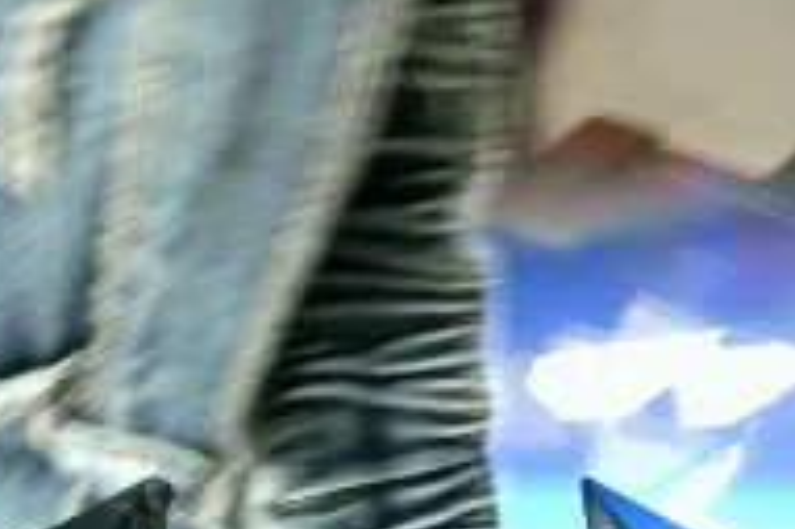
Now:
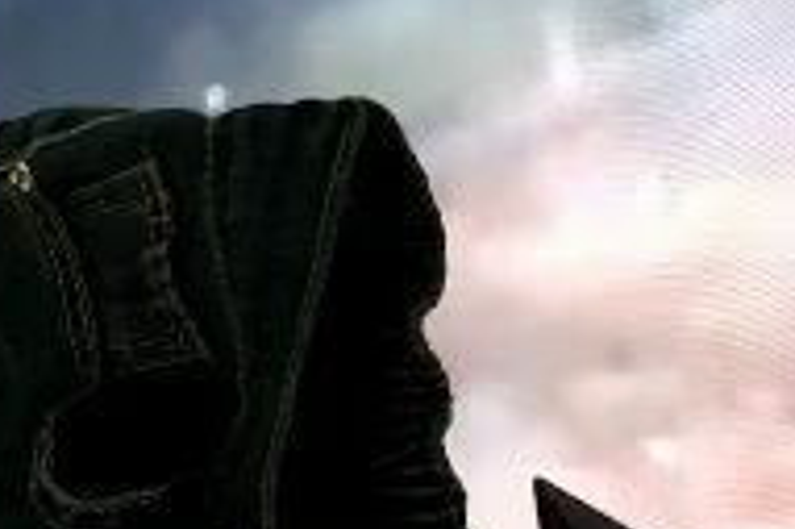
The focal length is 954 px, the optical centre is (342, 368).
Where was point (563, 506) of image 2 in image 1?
on the gripper
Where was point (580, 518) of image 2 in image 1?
on the gripper
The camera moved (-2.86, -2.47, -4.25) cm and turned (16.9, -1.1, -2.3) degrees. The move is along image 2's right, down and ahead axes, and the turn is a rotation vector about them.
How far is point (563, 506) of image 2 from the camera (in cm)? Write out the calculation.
Match in image 1: it moves with the camera, so can't triangulate
Depth by eye ≈ 15.1 cm
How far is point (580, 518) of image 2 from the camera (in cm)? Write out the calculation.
Match in image 1: it moves with the camera, so can't triangulate
Depth by eye ≈ 14.6 cm
